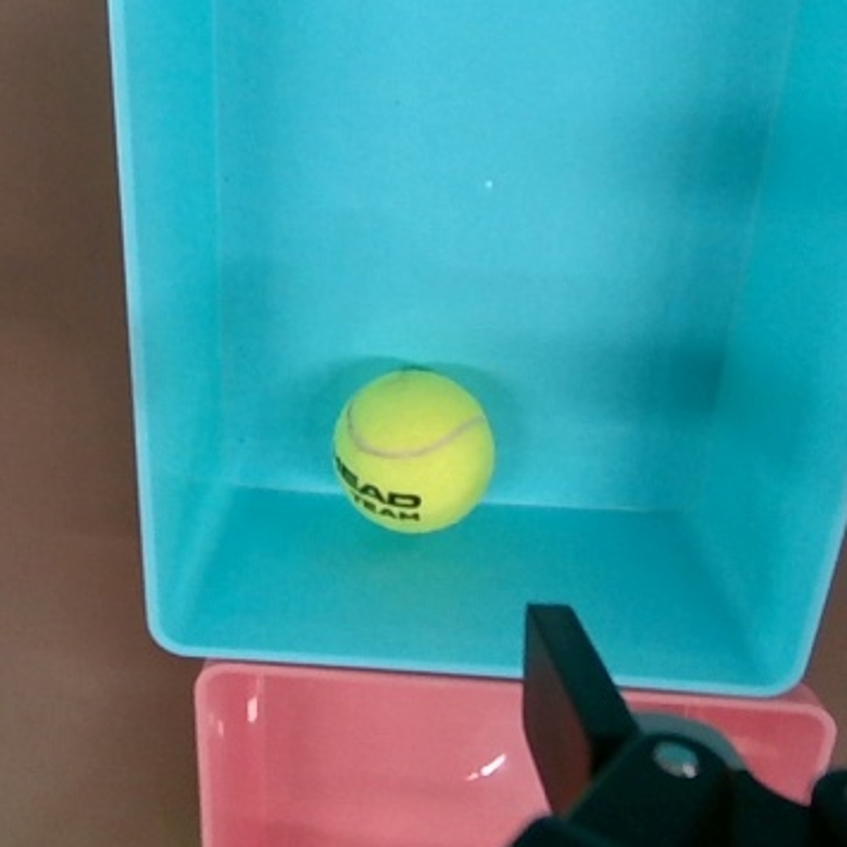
- Which half of the frame is the better place to drop a tool that must not touch the part of the pink bin at (272, 762), right or left?
(A) left (B) right
- (B) right
- To centre the pink bin at (272, 762) in view, should the wrist camera pan left or right?
(A) right (B) left
- (B) left
- Suppose a toy car drives from the blue bin at (129, 191) straight to the photo's right side. Does it have to cross the middle of the photo?
(A) no (B) yes
- (B) yes
